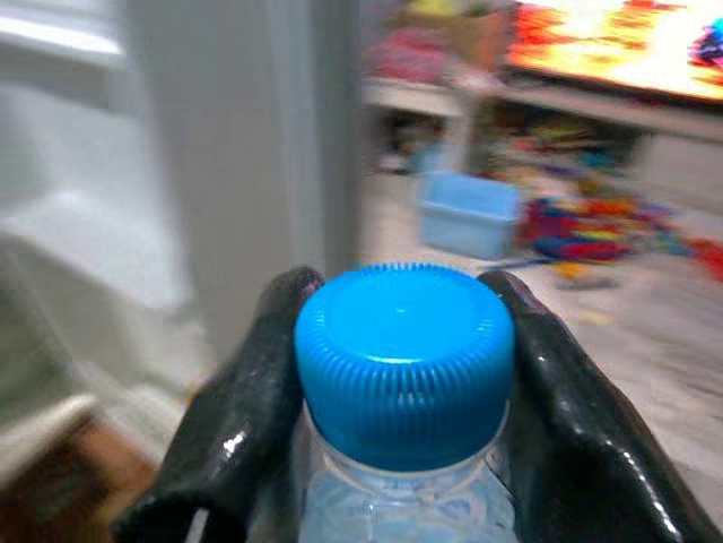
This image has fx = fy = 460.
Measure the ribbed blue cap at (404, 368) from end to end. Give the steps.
True size ≈ 3.1 cm
Edges: (298, 368), (512, 368)
Apparent size = 512 - 298 = 214 px
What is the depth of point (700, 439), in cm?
96.2
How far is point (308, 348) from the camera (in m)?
0.065
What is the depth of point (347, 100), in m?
0.262
